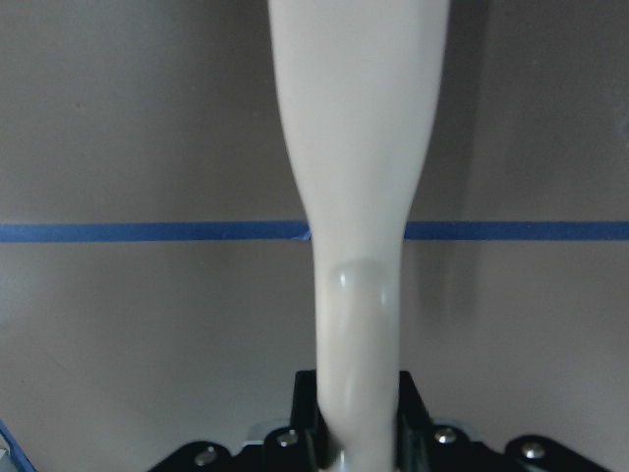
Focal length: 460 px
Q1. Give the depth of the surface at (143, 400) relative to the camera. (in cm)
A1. 28.4 centimetres

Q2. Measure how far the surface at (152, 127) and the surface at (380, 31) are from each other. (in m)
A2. 0.112 metres

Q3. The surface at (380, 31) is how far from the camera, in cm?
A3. 10.2 centimetres

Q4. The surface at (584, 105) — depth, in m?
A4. 0.167 metres

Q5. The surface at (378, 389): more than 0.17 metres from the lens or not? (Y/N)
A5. N

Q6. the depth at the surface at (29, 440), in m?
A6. 0.319 metres

